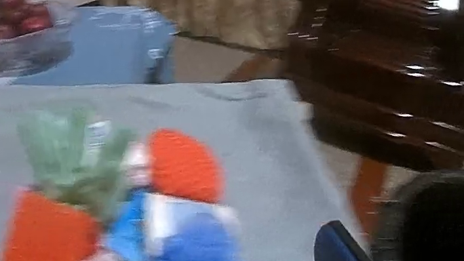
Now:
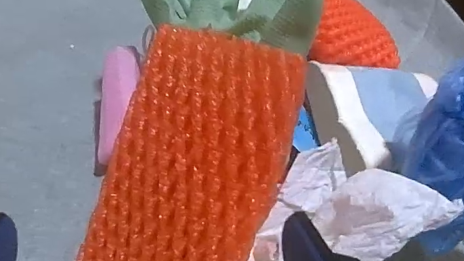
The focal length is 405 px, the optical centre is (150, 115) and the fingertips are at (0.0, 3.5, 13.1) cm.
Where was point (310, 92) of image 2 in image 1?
[141, 216]
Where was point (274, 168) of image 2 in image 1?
out of view
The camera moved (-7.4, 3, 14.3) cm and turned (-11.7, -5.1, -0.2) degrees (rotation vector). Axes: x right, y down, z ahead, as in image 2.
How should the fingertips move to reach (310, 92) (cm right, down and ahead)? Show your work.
In image 1: (141, 216)
Lens distortion: too large to triangulate
Depth: about 23.5 cm
Right of the camera: about 9.9 cm
Down from the camera: about -1.4 cm
From the fingertips = (right, down, depth) - fingertips = (9.9, -1.4, 23.5) - (0.0, 3.5, 13.1) = (9.9, -4.9, 10.4) cm
If I closed now, would that point be between the fingertips? no
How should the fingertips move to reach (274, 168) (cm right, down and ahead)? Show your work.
In image 1: out of view, so can't triangulate
Depth: about 13.7 cm
Right of the camera: about 4.4 cm
Down from the camera: about 1.9 cm
From the fingertips = (right, down, depth) - fingertips = (4.4, 1.9, 13.7) - (0.0, 3.5, 13.1) = (4.4, -1.6, 0.6) cm
If I closed now, would that point be between the fingertips? maybe
